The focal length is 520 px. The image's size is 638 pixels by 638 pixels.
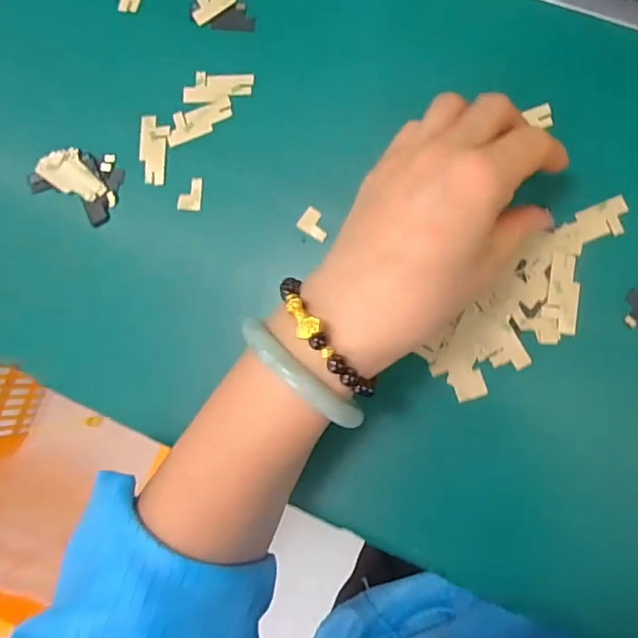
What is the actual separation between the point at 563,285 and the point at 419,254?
0.354ft

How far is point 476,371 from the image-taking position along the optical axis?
0.26 m

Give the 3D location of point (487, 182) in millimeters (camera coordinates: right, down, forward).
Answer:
(64, -52, 185)

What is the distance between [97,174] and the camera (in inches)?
12.41

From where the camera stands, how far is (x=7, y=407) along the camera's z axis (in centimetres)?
104.0

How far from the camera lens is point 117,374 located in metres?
0.72

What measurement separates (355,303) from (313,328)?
0.02m

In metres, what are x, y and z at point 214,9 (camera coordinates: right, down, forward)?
(-0.057, -0.181, 0.306)

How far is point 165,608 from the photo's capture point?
8.80 inches

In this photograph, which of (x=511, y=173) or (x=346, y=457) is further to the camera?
(x=346, y=457)

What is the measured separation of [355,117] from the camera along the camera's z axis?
32.3 cm

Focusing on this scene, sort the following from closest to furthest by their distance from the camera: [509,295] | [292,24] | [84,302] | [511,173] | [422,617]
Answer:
[511,173] → [509,295] → [292,24] → [422,617] → [84,302]

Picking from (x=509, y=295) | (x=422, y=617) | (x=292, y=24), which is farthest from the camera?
(x=422, y=617)

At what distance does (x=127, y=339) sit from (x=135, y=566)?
522mm

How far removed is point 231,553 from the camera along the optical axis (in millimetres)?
232

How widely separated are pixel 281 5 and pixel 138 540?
0.28 metres

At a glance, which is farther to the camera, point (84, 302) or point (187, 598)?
point (84, 302)

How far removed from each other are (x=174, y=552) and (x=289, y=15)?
0.922ft

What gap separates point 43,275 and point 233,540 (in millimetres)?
473

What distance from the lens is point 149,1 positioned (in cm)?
31.9

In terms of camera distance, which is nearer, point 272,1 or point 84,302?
point 272,1

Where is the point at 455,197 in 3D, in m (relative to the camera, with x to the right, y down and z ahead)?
(0.052, -0.046, 0.185)

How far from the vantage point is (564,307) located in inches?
9.77
